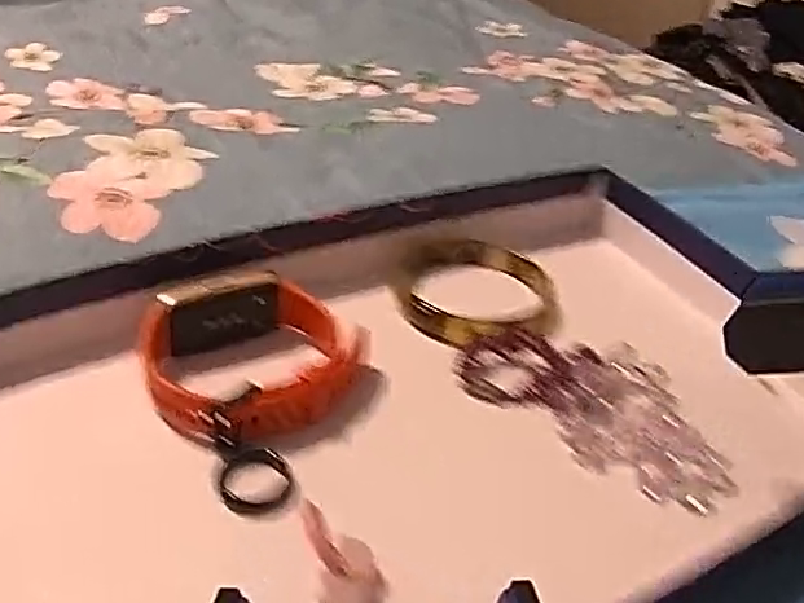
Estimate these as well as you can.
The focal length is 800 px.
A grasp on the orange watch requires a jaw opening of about 2.6 inches.
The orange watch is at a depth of 10.5 inches.
